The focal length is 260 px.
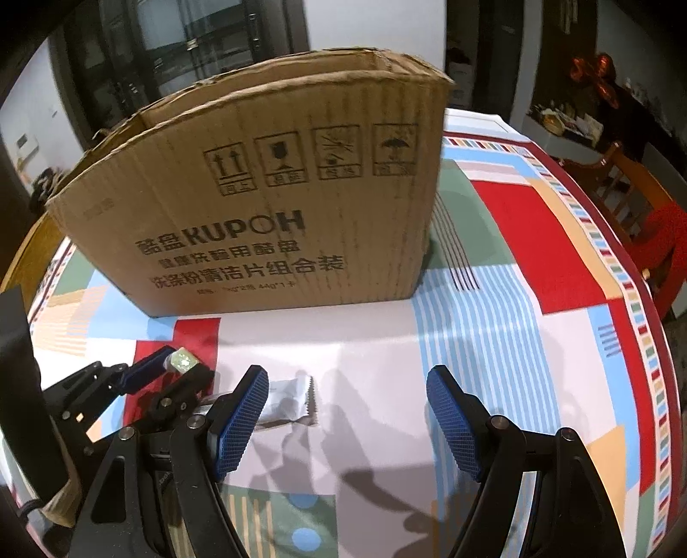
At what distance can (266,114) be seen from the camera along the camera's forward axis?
71mm

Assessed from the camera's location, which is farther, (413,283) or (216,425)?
(413,283)

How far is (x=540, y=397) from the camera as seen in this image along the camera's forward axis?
13.8 centimetres

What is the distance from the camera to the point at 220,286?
0.158 metres

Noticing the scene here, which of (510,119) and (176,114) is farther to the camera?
(510,119)

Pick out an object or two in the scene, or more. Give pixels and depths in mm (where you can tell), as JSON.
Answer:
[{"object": "colourful patterned tablecloth", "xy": [515, 301], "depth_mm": 180}, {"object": "shiny green block", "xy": [183, 362], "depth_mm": 164}, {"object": "red wooden chair", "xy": [644, 215]}, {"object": "box", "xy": [265, 206], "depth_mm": 107}]

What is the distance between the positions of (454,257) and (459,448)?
164mm

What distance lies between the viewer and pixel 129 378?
4.91 inches

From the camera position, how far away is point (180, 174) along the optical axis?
0.085 m

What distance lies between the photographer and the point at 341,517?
11.3 centimetres

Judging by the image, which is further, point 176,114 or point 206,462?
point 176,114

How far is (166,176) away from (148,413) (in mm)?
122

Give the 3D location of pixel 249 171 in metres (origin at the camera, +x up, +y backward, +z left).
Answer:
(0.049, -0.090, 0.038)

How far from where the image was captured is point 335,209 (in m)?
0.112

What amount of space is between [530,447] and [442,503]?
88 millimetres

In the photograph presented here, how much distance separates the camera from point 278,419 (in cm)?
13.9

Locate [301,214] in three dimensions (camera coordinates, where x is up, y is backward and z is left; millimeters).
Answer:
(36, -113, 20)

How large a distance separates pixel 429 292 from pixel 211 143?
0.552 feet
